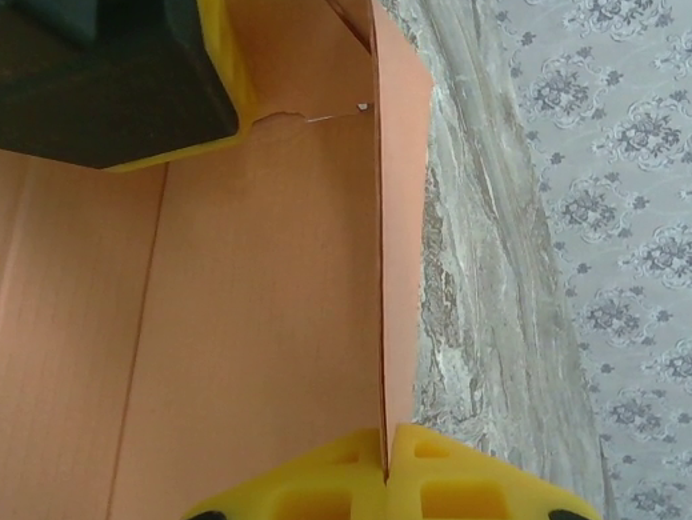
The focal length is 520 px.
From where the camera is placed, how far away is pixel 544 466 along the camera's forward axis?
0.421m

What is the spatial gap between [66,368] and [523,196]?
0.397 metres

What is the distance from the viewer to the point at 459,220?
1.182 feet

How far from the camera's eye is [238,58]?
4.43 inches

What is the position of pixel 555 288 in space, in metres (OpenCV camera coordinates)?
(0.202, 0.028, 0.490)

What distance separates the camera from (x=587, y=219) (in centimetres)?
49.7

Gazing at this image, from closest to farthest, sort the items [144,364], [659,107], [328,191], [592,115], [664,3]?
[328,191] → [144,364] → [664,3] → [659,107] → [592,115]

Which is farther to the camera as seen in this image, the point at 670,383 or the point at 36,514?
the point at 670,383

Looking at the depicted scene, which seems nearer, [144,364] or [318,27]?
[318,27]

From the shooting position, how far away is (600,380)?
54.7 cm

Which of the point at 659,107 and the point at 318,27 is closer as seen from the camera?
the point at 318,27

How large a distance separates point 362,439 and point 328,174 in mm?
74

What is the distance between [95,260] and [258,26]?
0.085m

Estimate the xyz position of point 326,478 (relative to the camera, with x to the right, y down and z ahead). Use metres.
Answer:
(-0.003, 0.031, 0.073)

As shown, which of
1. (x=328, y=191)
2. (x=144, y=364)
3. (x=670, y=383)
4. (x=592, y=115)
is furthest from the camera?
(x=670, y=383)

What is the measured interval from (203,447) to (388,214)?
0.306 ft

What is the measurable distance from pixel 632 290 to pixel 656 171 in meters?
0.120

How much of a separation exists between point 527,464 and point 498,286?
0.142 metres

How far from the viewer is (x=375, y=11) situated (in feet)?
0.307

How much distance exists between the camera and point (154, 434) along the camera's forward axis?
0.155 m

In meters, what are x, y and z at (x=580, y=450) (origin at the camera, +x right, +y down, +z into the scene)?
(0.228, 0.185, 0.492)

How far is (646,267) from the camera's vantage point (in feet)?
1.578

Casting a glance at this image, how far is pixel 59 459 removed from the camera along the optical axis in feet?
0.489
